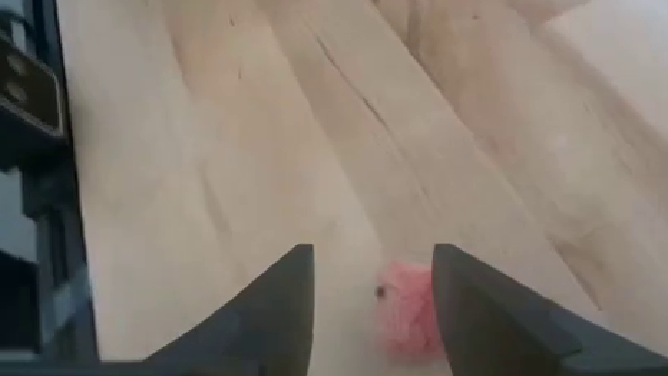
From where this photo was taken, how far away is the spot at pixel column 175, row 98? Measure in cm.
20.8
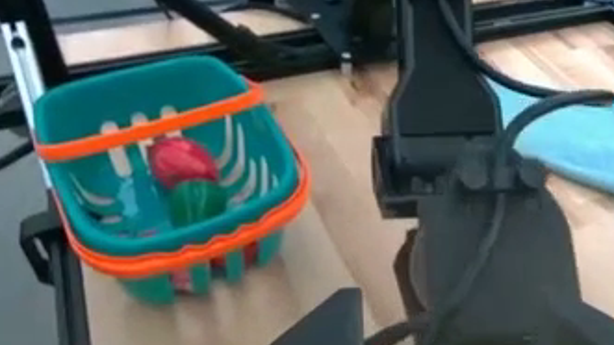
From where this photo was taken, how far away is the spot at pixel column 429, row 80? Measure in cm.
32.2
